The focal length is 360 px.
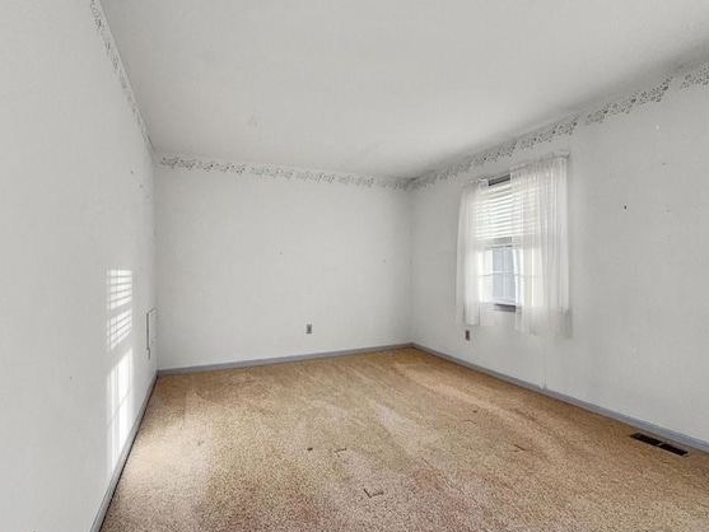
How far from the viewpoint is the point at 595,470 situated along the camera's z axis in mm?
2041

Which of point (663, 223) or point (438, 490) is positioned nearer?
point (438, 490)

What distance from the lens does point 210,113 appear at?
2.71m

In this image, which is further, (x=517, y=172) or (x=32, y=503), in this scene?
(x=517, y=172)

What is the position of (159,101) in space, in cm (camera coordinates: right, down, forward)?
(-141, -119, 249)

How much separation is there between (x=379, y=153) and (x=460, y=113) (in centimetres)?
108

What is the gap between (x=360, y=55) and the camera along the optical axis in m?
2.01

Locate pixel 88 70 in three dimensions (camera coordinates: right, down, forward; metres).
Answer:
(-1.10, -0.80, 1.40)

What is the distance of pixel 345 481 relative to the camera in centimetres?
186

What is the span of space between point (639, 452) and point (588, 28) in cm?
240

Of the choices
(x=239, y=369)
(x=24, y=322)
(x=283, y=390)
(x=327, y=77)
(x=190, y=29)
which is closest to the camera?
(x=24, y=322)

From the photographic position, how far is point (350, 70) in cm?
217

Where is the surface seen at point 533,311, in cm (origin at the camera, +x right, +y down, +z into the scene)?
(151, 38, 313)

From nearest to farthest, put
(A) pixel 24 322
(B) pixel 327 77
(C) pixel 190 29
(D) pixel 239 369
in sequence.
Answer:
(A) pixel 24 322, (C) pixel 190 29, (B) pixel 327 77, (D) pixel 239 369

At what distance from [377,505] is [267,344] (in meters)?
2.63

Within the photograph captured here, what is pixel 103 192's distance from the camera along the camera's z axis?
1616 mm

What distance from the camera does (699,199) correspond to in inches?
89.6

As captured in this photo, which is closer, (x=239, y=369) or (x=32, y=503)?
(x=32, y=503)

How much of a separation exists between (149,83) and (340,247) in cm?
268

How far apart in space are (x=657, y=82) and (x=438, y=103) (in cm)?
138

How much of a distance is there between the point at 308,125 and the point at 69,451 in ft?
8.66

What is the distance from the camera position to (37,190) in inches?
37.3

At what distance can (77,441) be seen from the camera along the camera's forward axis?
4.04 ft
